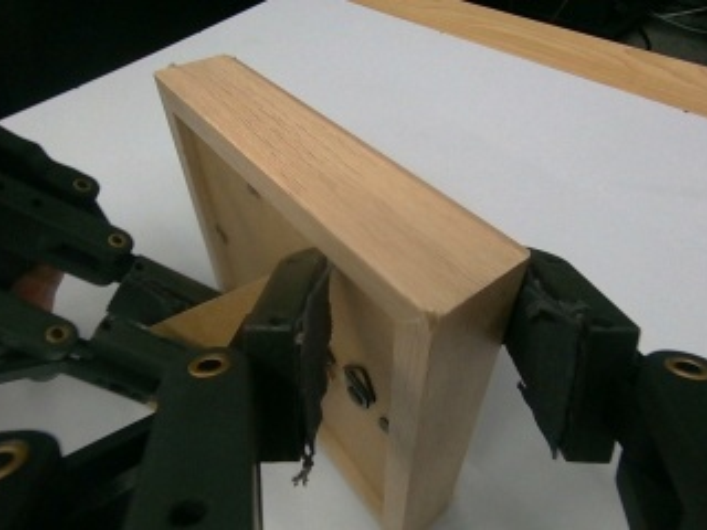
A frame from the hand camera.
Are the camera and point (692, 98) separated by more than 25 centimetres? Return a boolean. true
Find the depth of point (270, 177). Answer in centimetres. Roughly 9.8 centimetres from the viewpoint.
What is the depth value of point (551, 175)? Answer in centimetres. 26.8 centimetres, roughly.
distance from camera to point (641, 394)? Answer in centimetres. The depth is 6.4 centimetres.
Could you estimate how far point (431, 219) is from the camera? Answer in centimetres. 8.7 centimetres, roughly.
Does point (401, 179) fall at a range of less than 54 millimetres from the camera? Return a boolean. false
